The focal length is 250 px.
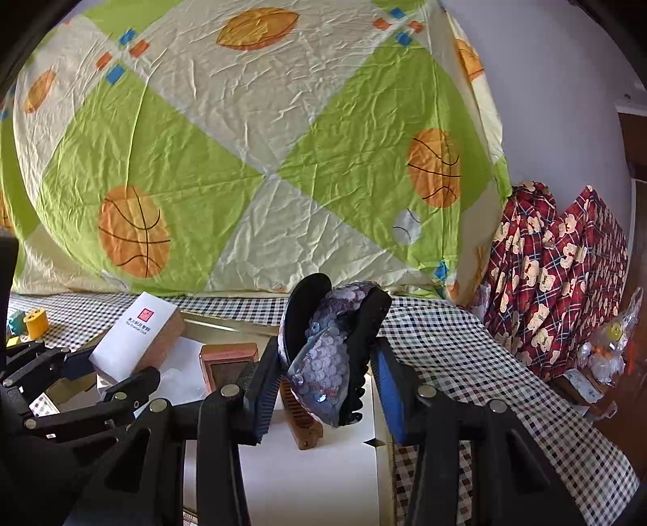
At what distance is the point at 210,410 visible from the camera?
0.206 feet

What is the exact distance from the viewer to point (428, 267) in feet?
1.525

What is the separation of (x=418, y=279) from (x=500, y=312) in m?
0.242

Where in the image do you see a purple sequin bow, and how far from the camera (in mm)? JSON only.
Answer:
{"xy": [328, 356], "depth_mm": 97}

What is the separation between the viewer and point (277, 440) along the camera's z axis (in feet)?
0.544

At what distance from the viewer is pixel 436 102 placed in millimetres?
374

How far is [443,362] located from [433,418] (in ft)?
0.879

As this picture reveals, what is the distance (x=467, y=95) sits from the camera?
15.18 inches

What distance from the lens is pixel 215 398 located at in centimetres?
6.9

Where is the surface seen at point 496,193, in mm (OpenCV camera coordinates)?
(436, -218, 500)

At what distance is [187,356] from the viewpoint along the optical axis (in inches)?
9.71

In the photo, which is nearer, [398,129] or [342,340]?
[342,340]

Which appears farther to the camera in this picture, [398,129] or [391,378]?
[398,129]

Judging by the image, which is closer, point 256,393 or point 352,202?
point 256,393

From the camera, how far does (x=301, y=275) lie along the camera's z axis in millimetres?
418

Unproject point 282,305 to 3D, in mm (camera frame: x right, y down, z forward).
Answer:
(-73, 44, 406)

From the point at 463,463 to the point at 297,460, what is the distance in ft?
0.437

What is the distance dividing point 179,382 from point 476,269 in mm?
648
